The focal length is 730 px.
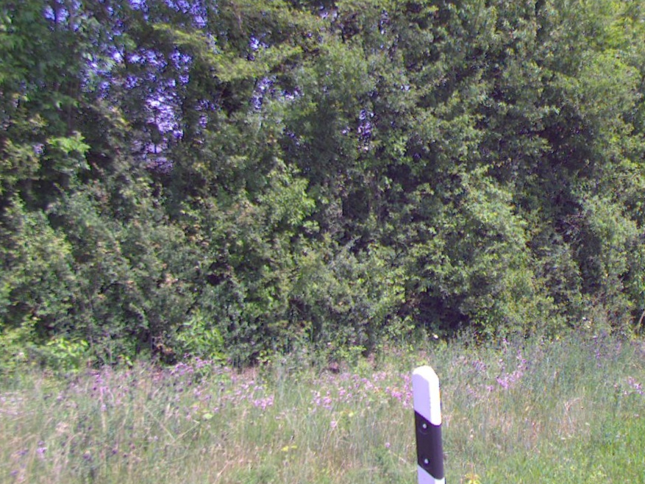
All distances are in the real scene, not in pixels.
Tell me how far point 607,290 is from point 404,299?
17.3ft

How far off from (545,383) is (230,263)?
5952 mm

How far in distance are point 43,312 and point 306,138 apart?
4.76 meters

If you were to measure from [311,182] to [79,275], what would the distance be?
411 centimetres

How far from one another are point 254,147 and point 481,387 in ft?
21.2

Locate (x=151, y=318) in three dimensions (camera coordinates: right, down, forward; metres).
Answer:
(-2.40, 1.07, 10.73)

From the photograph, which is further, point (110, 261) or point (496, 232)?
point (496, 232)

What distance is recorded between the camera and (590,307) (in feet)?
49.5

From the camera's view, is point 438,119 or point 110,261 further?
point 438,119

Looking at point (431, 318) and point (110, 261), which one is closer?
point (110, 261)

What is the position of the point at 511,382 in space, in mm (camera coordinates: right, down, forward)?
(1830, 1311, 6868)

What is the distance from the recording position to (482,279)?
14.2 m

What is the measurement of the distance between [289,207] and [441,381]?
5.16 metres

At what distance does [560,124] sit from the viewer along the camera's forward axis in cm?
1592

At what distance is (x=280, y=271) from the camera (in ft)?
37.7

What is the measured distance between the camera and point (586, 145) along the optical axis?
1591 centimetres

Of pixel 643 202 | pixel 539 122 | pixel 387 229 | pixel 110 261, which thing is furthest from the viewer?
pixel 643 202

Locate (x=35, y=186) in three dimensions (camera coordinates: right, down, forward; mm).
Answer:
(-4228, -782, 11477)

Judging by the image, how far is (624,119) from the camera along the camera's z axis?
18.0m

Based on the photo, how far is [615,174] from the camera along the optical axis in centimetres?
1656

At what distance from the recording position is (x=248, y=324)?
37.2ft

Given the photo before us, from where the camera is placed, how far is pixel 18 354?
31.5 feet

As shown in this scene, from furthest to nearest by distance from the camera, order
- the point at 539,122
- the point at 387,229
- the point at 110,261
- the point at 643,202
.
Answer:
the point at 643,202
the point at 539,122
the point at 387,229
the point at 110,261
